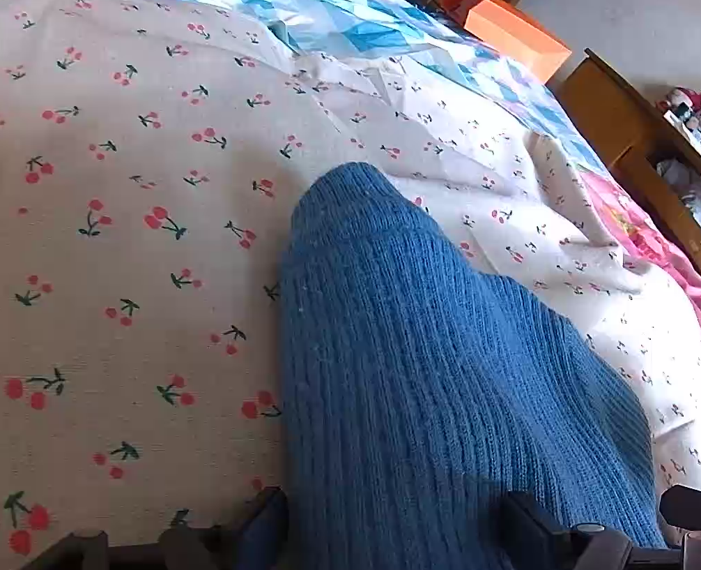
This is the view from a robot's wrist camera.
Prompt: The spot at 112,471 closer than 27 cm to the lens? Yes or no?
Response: Yes

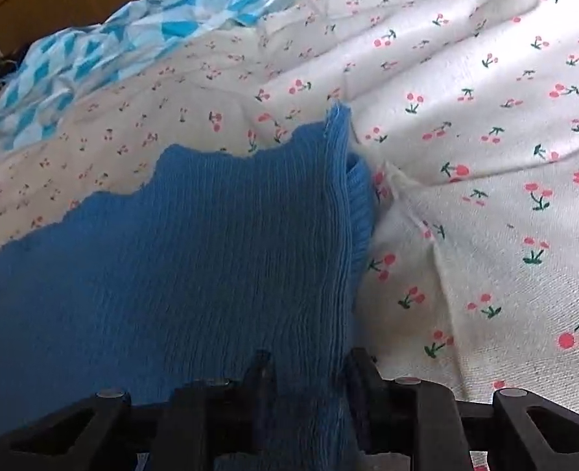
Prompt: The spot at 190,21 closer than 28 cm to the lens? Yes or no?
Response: No

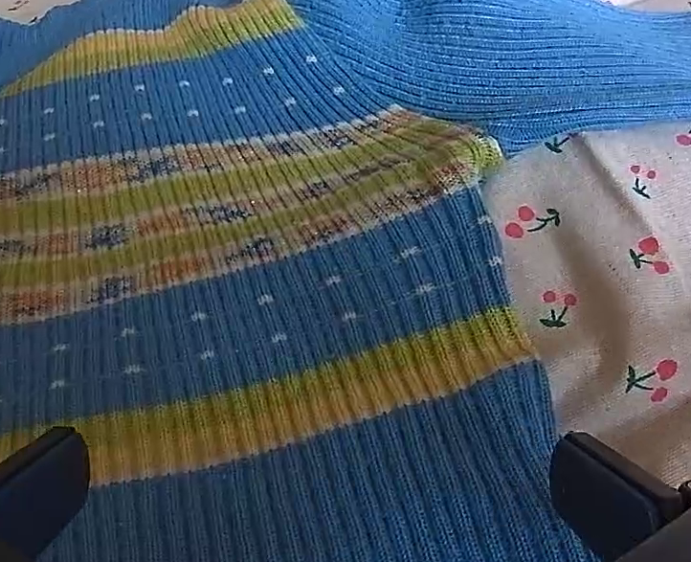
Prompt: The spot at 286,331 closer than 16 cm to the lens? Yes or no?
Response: No

